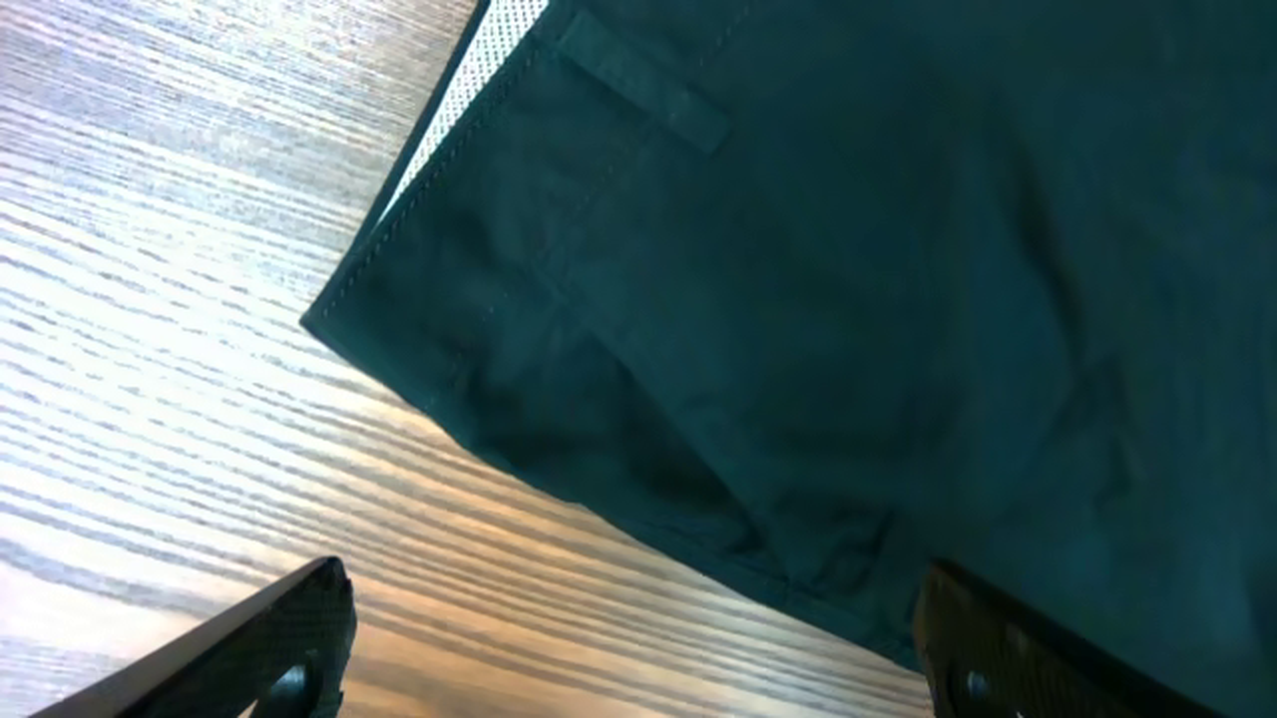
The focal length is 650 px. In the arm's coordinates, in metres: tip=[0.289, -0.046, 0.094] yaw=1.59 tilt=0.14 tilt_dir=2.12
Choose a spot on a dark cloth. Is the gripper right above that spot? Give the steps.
Dark cloth: at (809, 278)
Going straight down, the gripper lands at: (595, 342)
Gap right in the picture: about 0.063 m
Gap up in the picture: about 0.018 m
Picture right, in the arm's axes = (cos(yaw), sin(yaw)) = (cos(1.59), sin(1.59)) = (-0.019, 1.000)
Picture up, in the arm's axes = (-sin(yaw), cos(yaw)) = (-1.000, -0.019)
Move = gap right * picture right + gap up * picture up = 0.063 * (-0.019, 1.000) + 0.018 * (-1.000, -0.019) = (-0.019, 0.063) m
Target = tip + move = (0.289, -0.046) + (-0.019, 0.063) = (0.270, 0.017) m
Distance to move = sqrt((-0.019)^2 + 0.063^2) = 0.066 m
Lined up (within 0.02 m)? 0.066 >= 0.02, so no
